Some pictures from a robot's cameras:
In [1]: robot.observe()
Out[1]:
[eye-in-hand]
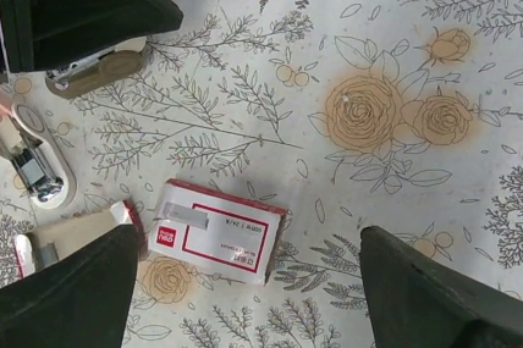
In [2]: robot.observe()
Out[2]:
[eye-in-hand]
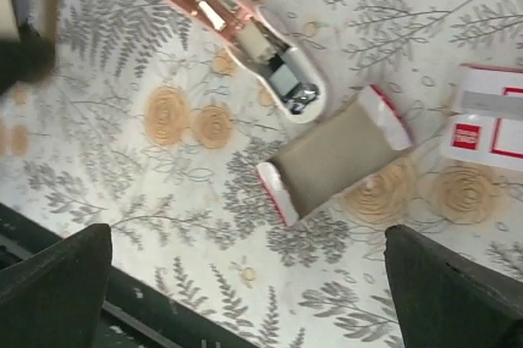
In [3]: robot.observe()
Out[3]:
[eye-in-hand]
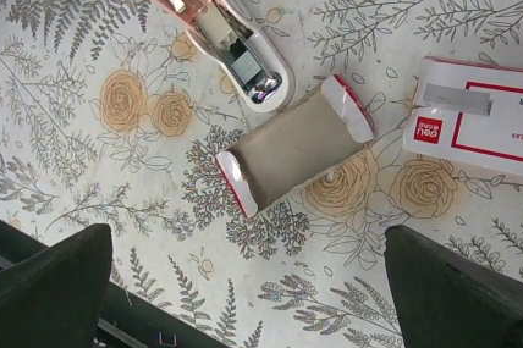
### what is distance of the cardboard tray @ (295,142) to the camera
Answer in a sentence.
The cardboard tray @ (295,142) appears at a camera distance of 9.4 in.

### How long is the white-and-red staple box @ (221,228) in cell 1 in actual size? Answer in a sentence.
From one end to the other, the white-and-red staple box @ (221,228) in cell 1 is roughly 2.6 in.

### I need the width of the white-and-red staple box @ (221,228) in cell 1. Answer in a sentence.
The breadth of the white-and-red staple box @ (221,228) in cell 1 is about 1.7 in.

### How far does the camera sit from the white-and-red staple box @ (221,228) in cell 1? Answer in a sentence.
The camera sees the white-and-red staple box @ (221,228) in cell 1 at a depth of 9.9 in.

